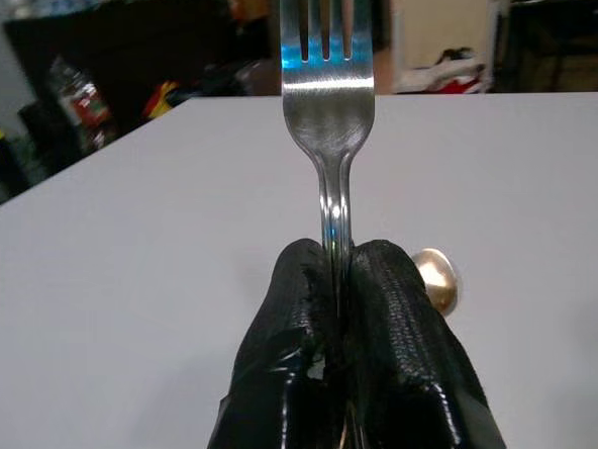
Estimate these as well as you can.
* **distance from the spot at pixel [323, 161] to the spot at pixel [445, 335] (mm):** 59
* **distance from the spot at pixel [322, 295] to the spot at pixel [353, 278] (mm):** 14
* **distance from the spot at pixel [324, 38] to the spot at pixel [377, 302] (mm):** 79
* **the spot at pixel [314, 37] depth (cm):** 11.4
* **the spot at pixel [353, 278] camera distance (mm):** 87
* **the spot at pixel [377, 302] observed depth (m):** 0.072
